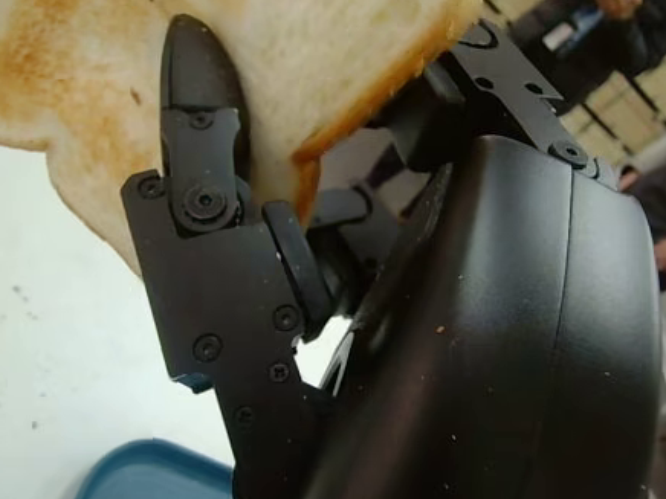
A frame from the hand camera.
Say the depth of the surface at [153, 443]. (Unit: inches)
The surface at [153, 443] sits about 9.9 in away.
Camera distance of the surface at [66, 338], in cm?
That's 25.7 cm.
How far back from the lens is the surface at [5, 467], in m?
0.204 m or so.
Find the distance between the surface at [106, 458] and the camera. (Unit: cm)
Somewhere near 23.3 cm.
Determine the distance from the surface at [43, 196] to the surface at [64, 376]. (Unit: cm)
Somewhere around 12.1 cm.
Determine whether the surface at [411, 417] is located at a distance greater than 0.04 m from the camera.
yes
